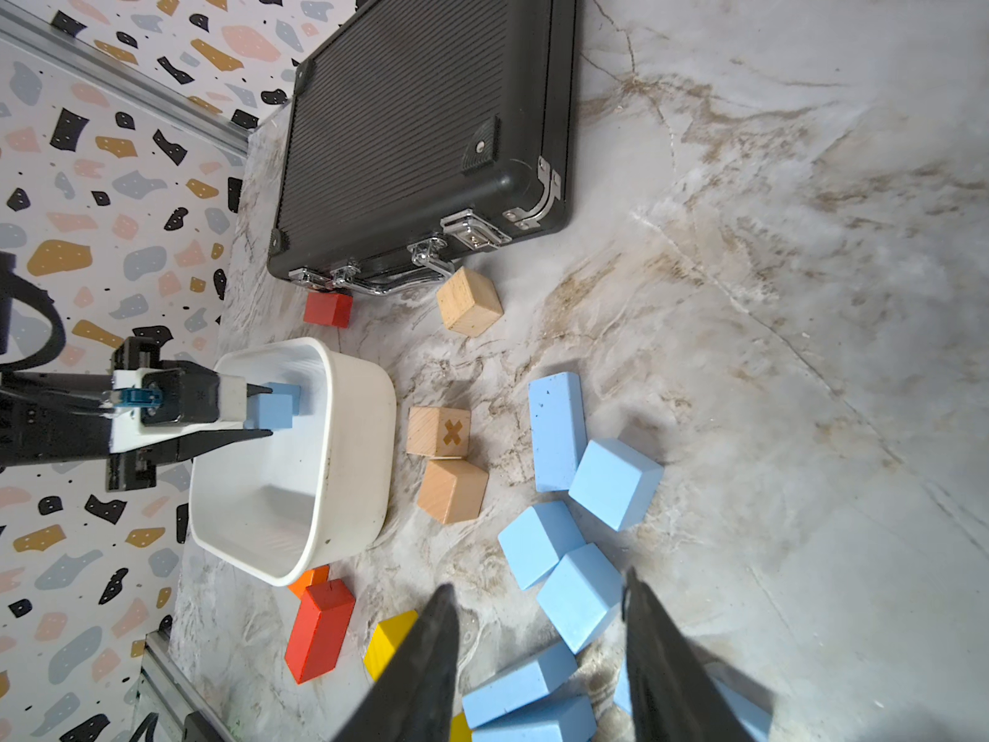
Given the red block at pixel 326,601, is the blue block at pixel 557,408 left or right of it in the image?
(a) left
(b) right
b
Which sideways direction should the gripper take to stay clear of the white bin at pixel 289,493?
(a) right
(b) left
a
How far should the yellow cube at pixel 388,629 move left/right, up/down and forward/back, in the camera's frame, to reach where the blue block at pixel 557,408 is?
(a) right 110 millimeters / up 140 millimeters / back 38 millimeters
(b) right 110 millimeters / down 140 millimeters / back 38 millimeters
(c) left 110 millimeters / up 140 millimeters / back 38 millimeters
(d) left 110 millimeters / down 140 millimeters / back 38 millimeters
a
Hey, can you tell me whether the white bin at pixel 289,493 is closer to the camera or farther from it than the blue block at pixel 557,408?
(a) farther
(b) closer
a
